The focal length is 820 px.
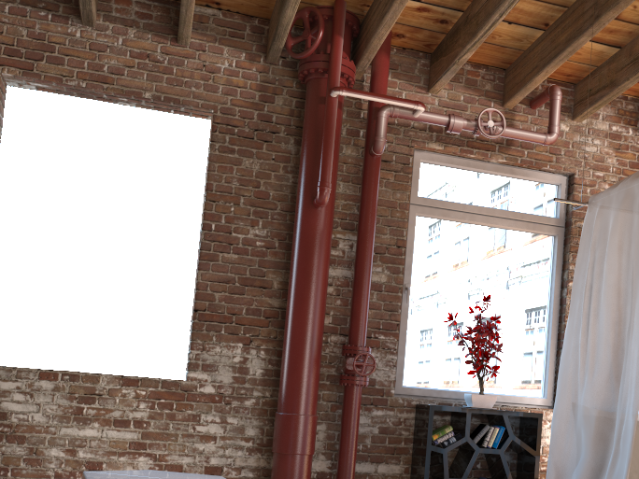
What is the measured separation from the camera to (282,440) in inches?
204

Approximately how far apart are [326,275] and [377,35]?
60.8 inches

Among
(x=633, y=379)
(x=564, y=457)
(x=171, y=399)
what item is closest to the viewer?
(x=633, y=379)

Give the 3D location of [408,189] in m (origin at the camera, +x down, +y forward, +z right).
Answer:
(-0.36, 5.94, 0.64)

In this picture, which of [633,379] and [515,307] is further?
[515,307]

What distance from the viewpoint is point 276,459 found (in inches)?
204

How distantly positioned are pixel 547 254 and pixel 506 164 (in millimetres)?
748

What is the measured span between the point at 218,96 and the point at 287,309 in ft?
4.97

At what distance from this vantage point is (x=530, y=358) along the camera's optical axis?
602 cm

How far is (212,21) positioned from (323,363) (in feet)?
7.91

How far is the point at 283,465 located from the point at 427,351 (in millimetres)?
1385

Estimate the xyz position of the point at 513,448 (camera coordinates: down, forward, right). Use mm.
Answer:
(1496, 5704, 1393)

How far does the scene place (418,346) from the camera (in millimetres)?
5857

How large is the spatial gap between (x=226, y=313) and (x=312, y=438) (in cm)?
102

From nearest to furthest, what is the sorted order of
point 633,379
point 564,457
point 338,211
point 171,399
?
point 633,379 → point 564,457 → point 171,399 → point 338,211

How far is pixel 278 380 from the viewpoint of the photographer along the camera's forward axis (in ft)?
18.1

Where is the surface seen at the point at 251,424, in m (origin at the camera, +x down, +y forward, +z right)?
(1.23, 5.44, -0.45)

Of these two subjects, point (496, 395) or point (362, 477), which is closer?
point (362, 477)

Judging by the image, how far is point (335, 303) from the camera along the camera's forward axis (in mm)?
5693

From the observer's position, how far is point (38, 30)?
5615 mm

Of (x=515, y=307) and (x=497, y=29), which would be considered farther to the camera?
(x=515, y=307)

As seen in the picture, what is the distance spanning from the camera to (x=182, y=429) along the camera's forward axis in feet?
17.6

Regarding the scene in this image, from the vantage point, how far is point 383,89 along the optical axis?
5.76m
